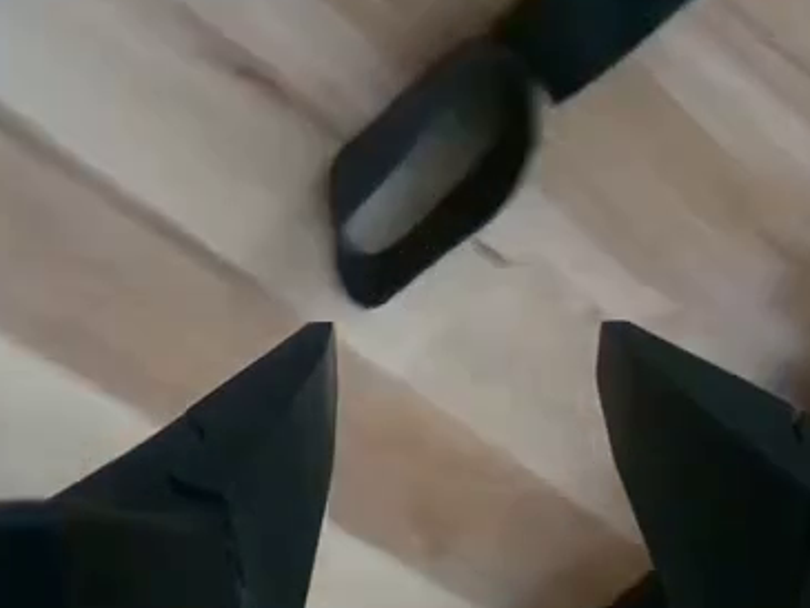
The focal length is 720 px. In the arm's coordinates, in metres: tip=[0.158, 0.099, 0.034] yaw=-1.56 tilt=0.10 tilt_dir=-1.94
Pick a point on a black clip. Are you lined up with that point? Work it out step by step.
Black clip: at (433, 189)
Spot straight below the gripper: (450, 245)
Gap right in the picture ≈ -0.003 m
Gap up in the picture ≈ 0.010 m
Picture right, in the arm's axes = (cos(yaw), sin(yaw)) = (cos(-1.56), sin(-1.56)) = (0.011, -1.000)
Picture up, in the arm's axes = (-sin(yaw), cos(yaw)) = (1.000, 0.011)
Move = gap right × picture right + gap up × picture up = -0.003 × (0.011, -1.000) + 0.010 × (1.000, 0.011) = (0.010, 0.003) m
New position = tip + move = (0.158, 0.099) + (0.010, 0.003) = (0.168, 0.102) m
Distance to move = √(0.010² + 0.003²) = 0.010 m
Lined up (within 0.02 m)? 0.010 < 0.02, so yes
